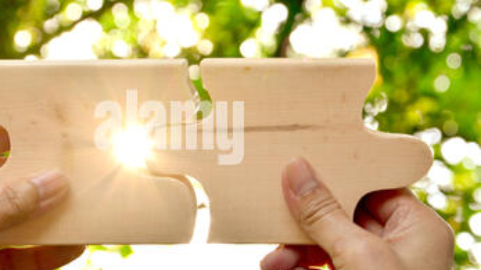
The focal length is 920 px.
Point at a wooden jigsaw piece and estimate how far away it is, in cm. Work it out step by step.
Pixel: (282, 136)
Edge pixels: (149, 164), (420, 141)
Apparent size = √((420 − 149)² + (164 − 141)²) = 272 px
Real size ≈ 13.8 cm
Depth = focal length × real size / apparent size = 920 × 13.8 / 272 = 46.7 cm
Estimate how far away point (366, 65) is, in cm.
46.0
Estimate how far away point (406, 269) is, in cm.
44.9
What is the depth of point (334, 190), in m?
0.47
